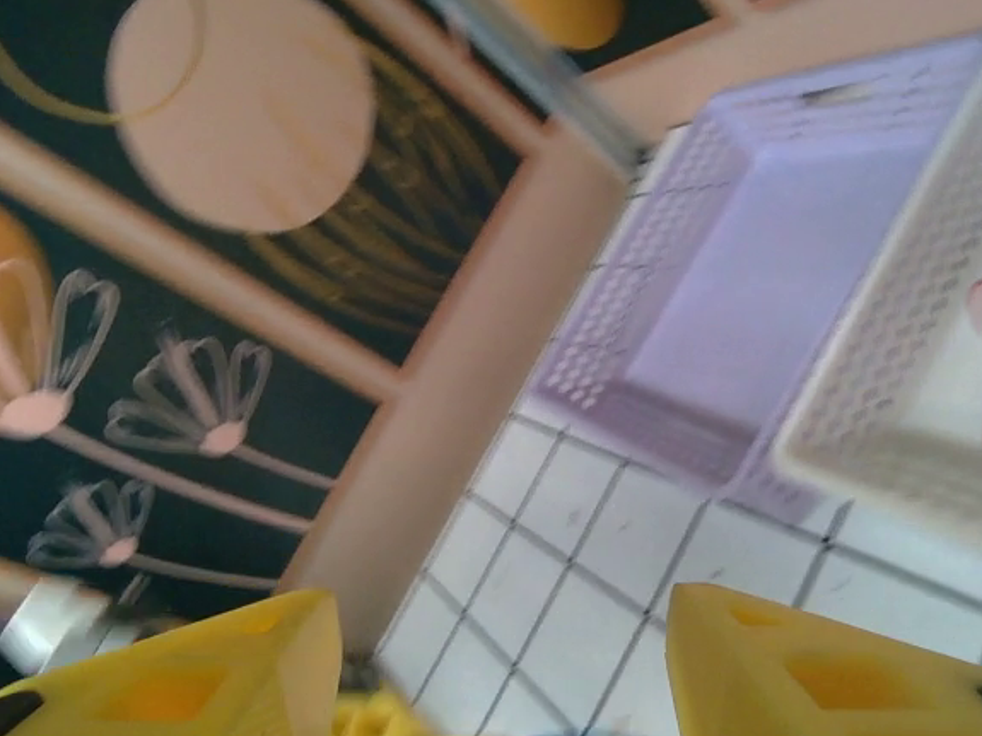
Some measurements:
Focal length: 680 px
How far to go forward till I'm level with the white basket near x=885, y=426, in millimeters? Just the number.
289

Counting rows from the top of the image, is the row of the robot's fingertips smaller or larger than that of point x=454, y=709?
smaller

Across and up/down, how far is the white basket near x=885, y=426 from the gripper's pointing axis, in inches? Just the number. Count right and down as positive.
(9.6, 5.6)

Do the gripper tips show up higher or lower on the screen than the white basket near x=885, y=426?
lower

